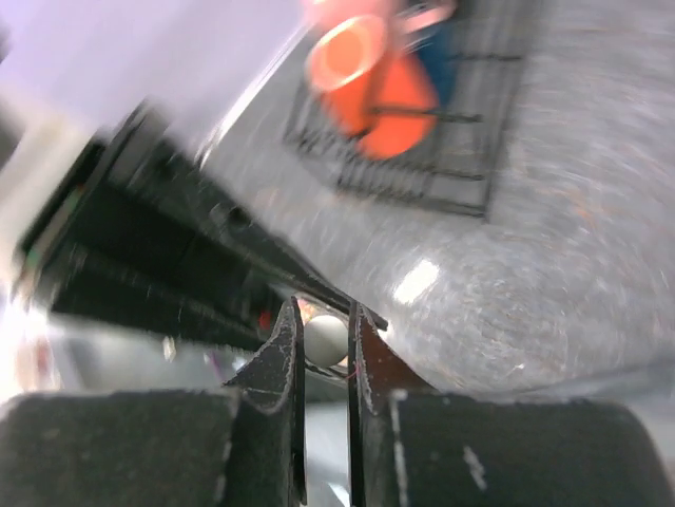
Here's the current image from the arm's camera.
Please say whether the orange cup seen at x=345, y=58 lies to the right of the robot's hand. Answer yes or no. Yes.
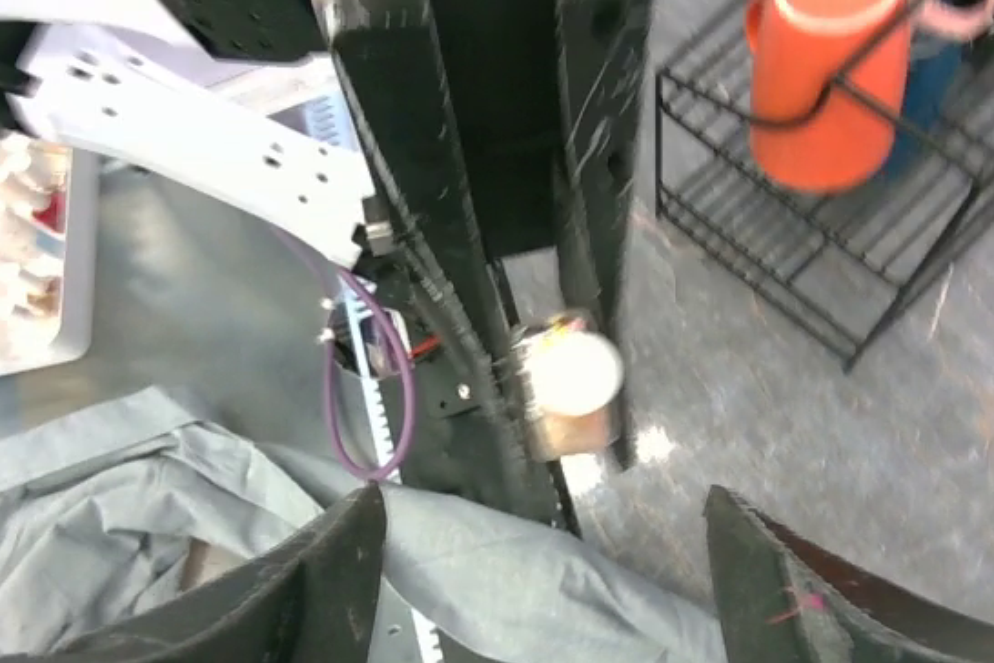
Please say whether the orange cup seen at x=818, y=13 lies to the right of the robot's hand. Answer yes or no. Yes.
